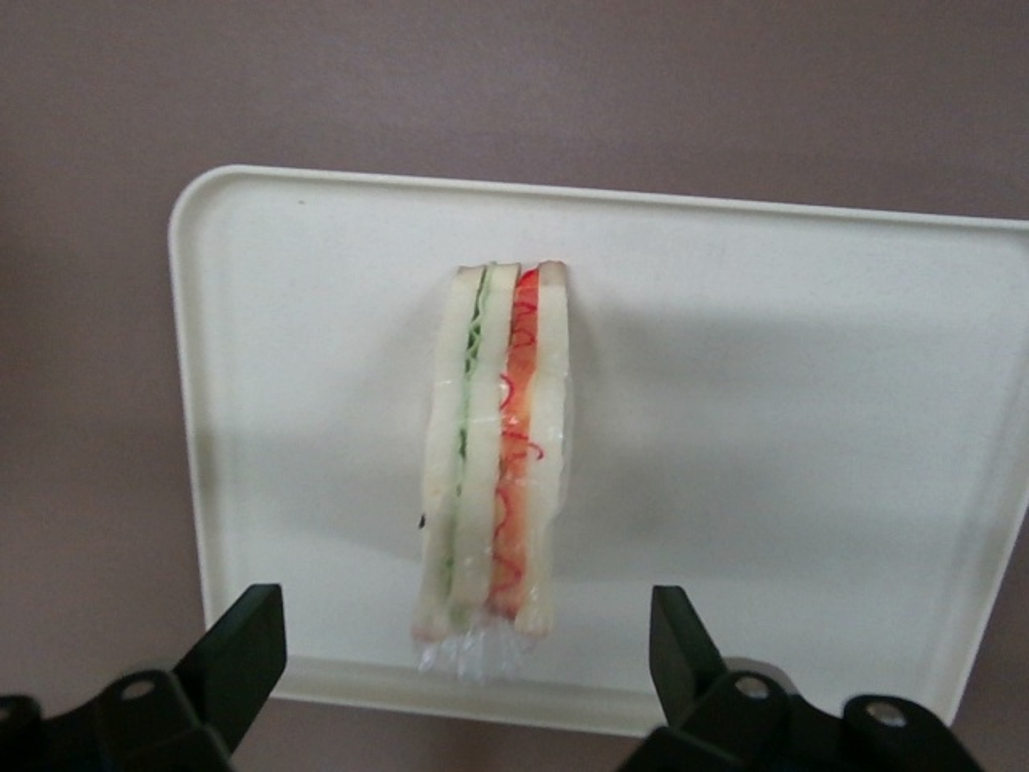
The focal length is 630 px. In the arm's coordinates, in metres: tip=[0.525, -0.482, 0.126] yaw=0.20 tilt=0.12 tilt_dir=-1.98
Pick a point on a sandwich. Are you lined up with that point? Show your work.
Sandwich: pixel (496, 451)
Where the gripper would land: (492, 508)
Error right in the picture ~ 0.001 m
Error up in the picture ~ 0.018 m
Picture right, in the arm's axes = (cos(yaw), sin(yaw)) = (cos(0.20), sin(0.20)) = (0.980, 0.199)
Picture up, in the arm's axes = (-sin(yaw), cos(yaw)) = (-0.199, 0.980)
Move = error right * picture right + error up * picture up = 0.001 * (0.980, 0.199) + 0.018 * (-0.199, 0.980) = (-0.003, 0.018) m
New position = tip + move = (0.525, -0.482) + (-0.003, 0.018) = (0.522, -0.464) m
Length of the move = sqrt((-0.003)**2 + 0.018**2) = 0.018 m
Lined up (within 0.02 m)? 0.018 < 0.02, so yes
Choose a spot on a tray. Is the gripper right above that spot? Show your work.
Tray: pixel (804, 483)
Where the gripper would land: (492, 508)
Error right in the picture ~ 0.134 m
Error up in the picture ~ -0.022 m, after correcting for the viewing angle (in raw pixels, the point is above the landing spot)
Picture right, in the arm's axes = (cos(yaw), sin(yaw)) = (cos(0.20), sin(0.20)) = (0.980, 0.199)
Picture up, in the arm's axes = (-sin(yaw), cos(yaw)) = (-0.199, 0.980)
Move = error right * picture right + error up * picture up = 0.134 * (0.980, 0.199) + (-0.022) * (-0.199, 0.980) = (0.136, 0.005) m
New position = tip + move = (0.525, -0.482) + (0.136, 0.005) = (0.661, -0.477) m
Length of the move = sqrt(0.136**2 + 0.005**2) = 0.136 m
Lined up (within 0.02 m)? 0.136 >= 0.02, so no
